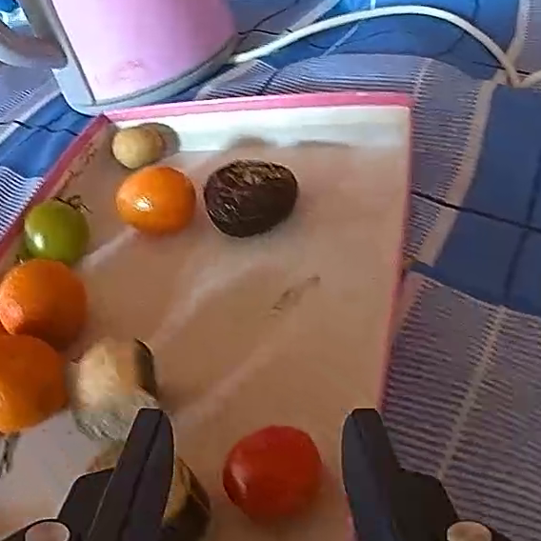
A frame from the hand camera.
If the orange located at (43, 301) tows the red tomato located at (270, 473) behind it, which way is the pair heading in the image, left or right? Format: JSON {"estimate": "left"}
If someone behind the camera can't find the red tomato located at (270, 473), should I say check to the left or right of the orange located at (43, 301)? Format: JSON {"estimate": "right"}
